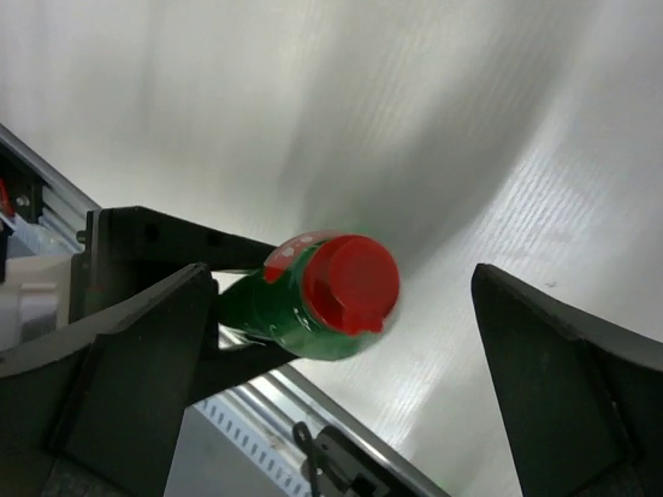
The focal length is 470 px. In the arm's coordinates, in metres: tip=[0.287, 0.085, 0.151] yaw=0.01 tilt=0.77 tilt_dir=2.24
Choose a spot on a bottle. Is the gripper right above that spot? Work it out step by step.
Bottle: at (320, 299)
Where the gripper would land: (472, 185)
Gap right in the image: about -0.001 m
Gap up in the image: about -0.004 m
Image right, in the arm's axes = (cos(yaw), sin(yaw)) = (cos(0.01), sin(0.01)) = (1.000, 0.010)
Image up, in the arm's axes = (-sin(yaw), cos(yaw)) = (-0.010, 1.000)
Move = gap right * image right + gap up * image up = -0.001 * (1.000, 0.010) + (-0.004) * (-0.010, 1.000) = (-0.001, -0.004) m
Goal = tip + move = (0.287, 0.085) + (-0.001, -0.004) = (0.286, 0.081) m
Length of the move = sqrt((-0.001)^2 + (-0.004)^2) = 0.004 m
Lined up (within 0.02 m)? 0.004 < 0.02, so yes
